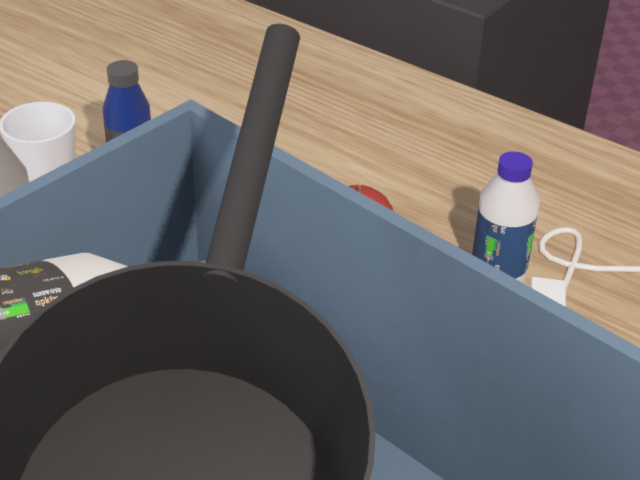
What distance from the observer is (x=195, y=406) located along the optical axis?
0.700 meters

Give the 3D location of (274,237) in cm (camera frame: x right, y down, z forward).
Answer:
(-3.6, -0.2, 90.1)

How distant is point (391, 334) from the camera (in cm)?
85.4

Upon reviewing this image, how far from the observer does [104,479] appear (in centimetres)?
66.7

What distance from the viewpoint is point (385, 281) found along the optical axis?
2.721 feet

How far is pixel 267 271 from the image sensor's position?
0.931 meters

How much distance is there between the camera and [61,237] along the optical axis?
856mm

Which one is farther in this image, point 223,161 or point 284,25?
point 223,161

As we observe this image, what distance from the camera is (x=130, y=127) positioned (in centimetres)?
110.9

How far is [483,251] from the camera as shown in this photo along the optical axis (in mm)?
1053

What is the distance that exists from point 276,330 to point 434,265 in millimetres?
170

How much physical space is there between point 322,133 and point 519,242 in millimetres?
321

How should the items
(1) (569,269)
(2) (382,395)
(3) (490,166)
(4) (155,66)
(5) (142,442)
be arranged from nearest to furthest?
(5) (142,442), (2) (382,395), (1) (569,269), (3) (490,166), (4) (155,66)

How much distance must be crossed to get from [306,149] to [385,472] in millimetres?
454

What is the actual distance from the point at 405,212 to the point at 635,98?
1717 mm

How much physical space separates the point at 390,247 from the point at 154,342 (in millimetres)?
201

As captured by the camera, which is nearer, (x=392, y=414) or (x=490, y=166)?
(x=392, y=414)

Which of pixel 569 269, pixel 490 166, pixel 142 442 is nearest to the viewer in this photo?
pixel 142 442

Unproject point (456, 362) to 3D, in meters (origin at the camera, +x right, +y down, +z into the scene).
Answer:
(0.098, 0.088, 0.816)

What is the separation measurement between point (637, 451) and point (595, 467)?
43 millimetres

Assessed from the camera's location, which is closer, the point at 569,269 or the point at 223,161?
the point at 223,161

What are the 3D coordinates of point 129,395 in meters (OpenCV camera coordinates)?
(-0.117, 0.096, 0.700)

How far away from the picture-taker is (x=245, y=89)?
1342 mm
